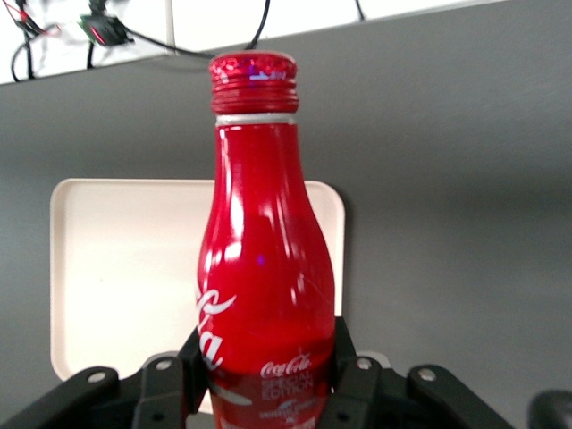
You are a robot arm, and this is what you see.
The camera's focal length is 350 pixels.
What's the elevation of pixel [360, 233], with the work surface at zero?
approximately 0.0 cm
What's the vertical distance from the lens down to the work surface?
approximately 36.8 cm
